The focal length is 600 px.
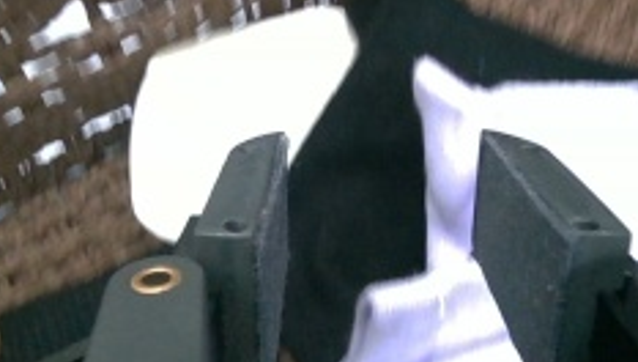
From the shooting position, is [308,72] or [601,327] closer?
[601,327]

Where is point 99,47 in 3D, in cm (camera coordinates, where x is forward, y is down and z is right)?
(18.4, -4.2, -6.8)

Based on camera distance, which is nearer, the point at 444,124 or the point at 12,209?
the point at 444,124

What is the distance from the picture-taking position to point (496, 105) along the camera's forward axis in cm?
14.6

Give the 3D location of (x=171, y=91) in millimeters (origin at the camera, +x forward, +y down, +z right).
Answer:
(196, -30, -49)

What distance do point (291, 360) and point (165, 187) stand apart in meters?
0.066

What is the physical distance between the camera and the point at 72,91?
18.9 cm

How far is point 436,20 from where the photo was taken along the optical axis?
177 millimetres

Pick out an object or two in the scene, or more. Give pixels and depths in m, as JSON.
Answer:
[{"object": "black cloth", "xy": [362, 133], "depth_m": 0.179}, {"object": "pale cloth", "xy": [592, 111], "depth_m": 0.151}, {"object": "cream cloth", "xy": [212, 94], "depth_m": 0.198}]

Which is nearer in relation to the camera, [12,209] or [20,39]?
[20,39]

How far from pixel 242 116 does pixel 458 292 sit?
0.099 meters

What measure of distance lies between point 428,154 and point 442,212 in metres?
0.015

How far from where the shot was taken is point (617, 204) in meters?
0.151

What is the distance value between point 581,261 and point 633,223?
0.092 metres

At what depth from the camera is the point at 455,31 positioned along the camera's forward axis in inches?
7.05

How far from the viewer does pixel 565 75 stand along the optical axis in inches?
7.70

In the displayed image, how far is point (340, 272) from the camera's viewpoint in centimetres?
17.6

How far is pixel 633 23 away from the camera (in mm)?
227
